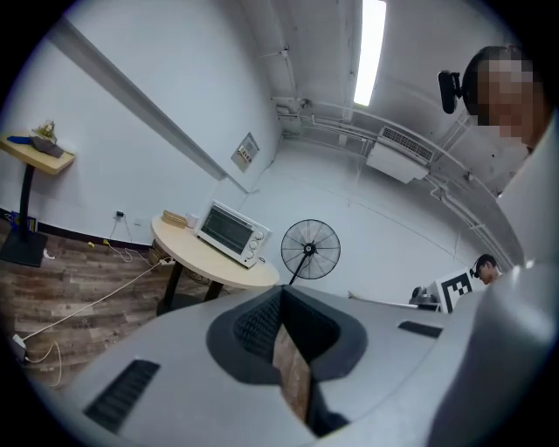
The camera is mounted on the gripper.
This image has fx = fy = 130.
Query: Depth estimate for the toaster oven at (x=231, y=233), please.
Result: 76.1 cm
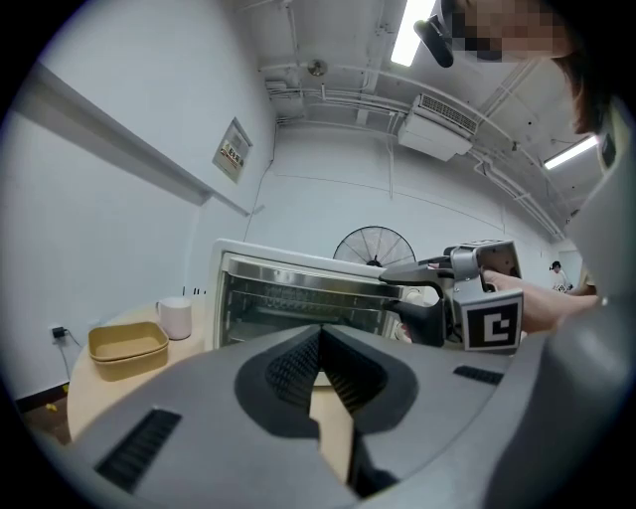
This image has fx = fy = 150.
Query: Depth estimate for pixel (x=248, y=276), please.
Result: 20.9 cm
